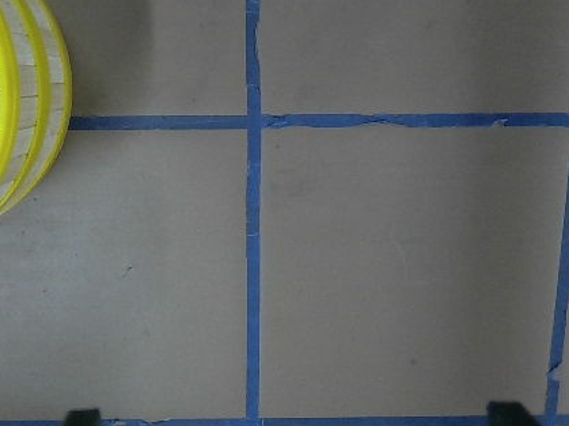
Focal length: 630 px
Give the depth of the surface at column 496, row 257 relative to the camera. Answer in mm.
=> 489 millimetres
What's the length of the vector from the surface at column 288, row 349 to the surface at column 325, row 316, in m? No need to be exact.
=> 0.04 metres
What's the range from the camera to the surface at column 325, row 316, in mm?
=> 490 millimetres
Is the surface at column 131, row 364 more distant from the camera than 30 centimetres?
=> yes
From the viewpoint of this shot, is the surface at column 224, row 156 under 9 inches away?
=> no
